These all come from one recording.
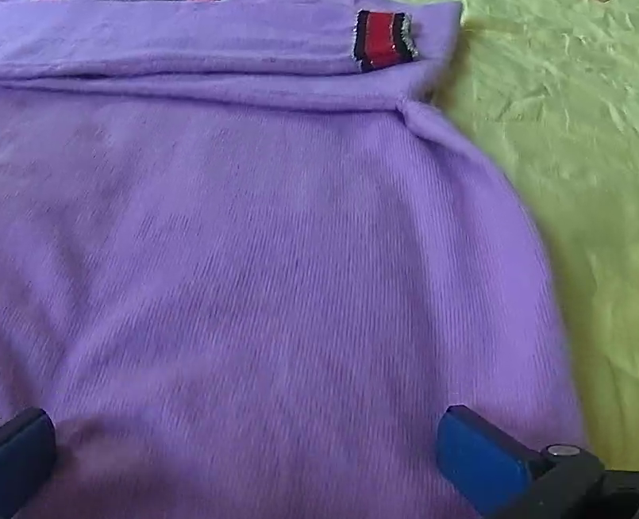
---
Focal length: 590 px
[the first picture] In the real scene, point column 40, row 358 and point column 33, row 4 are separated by 31.8 centimeters, point to point.
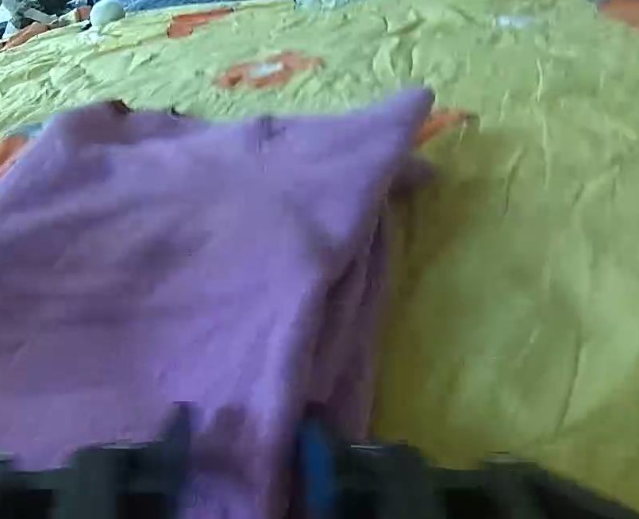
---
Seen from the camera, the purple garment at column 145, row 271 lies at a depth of 21.0 centimeters.
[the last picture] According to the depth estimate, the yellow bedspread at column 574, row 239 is 24.6 centimeters from the camera.
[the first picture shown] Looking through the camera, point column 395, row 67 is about 29.6 centimeters away.
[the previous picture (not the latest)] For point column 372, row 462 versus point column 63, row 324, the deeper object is point column 63, row 324.
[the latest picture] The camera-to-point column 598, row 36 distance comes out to 50.0 centimeters.
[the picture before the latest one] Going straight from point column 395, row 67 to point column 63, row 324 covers 21.3 centimeters.
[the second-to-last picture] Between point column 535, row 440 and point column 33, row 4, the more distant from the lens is point column 33, row 4.
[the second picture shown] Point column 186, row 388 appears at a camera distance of 16.3 centimeters.
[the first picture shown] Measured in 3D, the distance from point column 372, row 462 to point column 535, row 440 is 4.5 centimeters.
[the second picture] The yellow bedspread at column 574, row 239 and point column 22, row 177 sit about 26.9 centimeters from each other.
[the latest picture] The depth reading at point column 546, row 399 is 17.9 centimeters.
